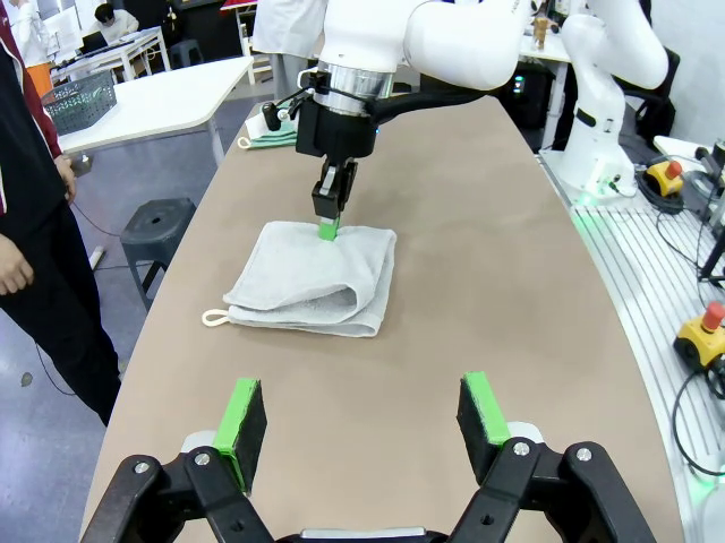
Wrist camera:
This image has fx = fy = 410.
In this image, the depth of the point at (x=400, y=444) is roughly 36 centimeters.
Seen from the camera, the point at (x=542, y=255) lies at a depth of 52 centimeters.
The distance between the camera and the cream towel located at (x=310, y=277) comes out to 51 centimeters.
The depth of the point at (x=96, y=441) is 122 centimeters.
